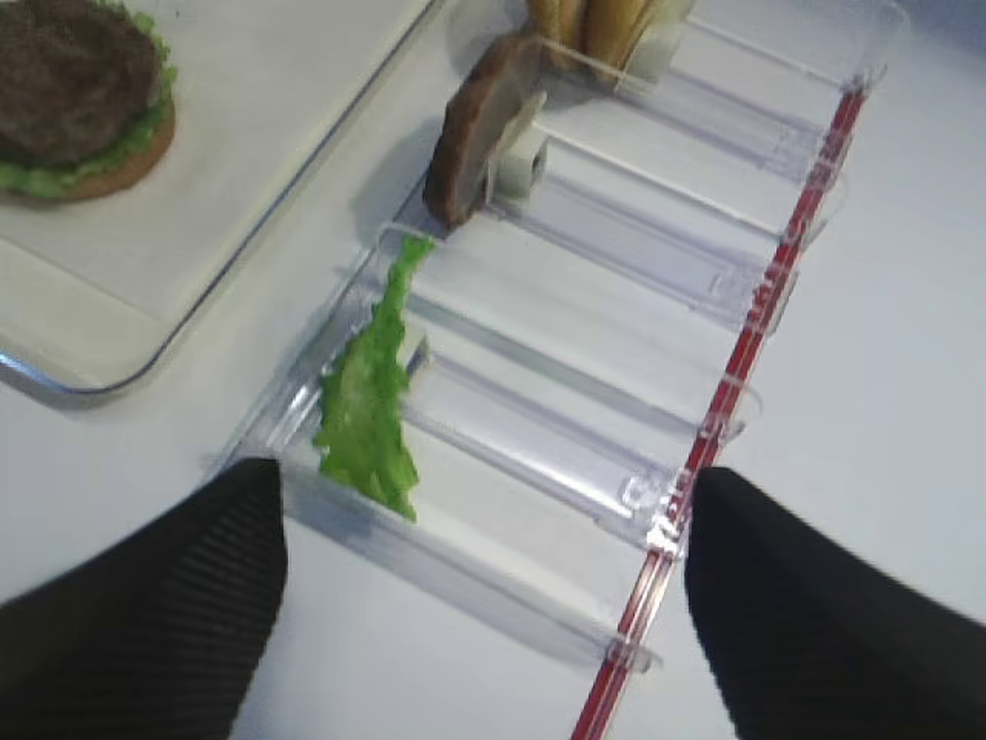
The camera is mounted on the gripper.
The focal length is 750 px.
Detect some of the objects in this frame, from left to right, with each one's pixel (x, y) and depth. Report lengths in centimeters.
- green lettuce leaf: [54, 182]; 34.3 cm
- brown burger patty: [76, 74]; 34.3 cm
- white tray: [91, 293]; 34.4 cm
- green lettuce leaf: [359, 440]; 28.2 cm
- clear acrylic rack: [606, 322]; 35.8 cm

